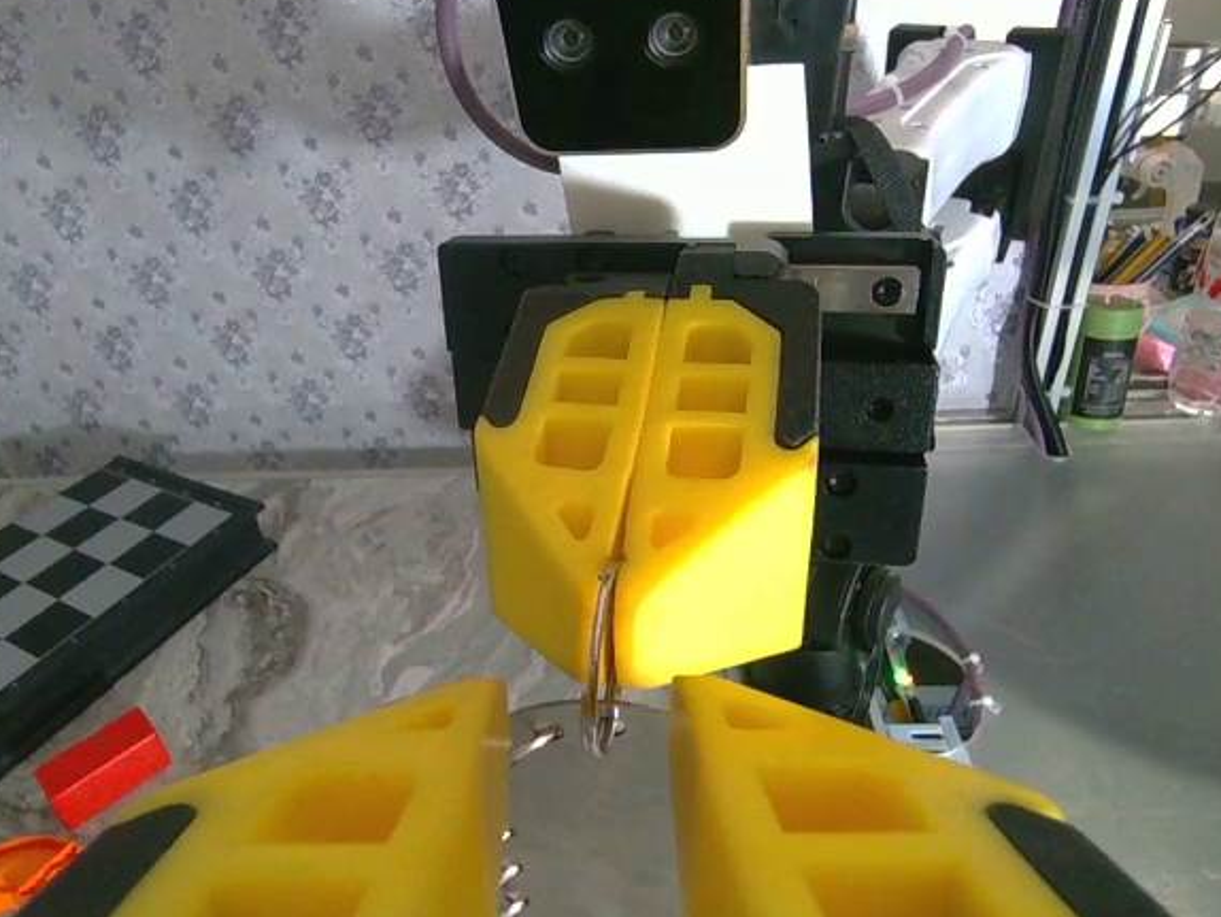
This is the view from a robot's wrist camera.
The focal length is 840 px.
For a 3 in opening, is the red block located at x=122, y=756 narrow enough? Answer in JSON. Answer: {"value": true}
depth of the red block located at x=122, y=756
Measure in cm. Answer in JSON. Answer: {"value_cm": 47.1}
